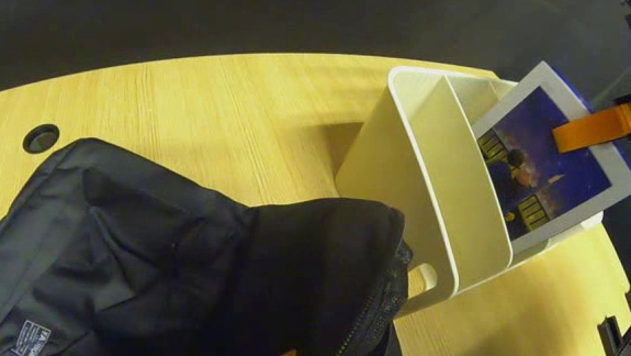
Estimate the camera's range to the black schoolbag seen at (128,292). 28.3 centimeters
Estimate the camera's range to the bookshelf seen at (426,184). 29.4 centimeters
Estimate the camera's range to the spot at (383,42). 63.8 centimeters
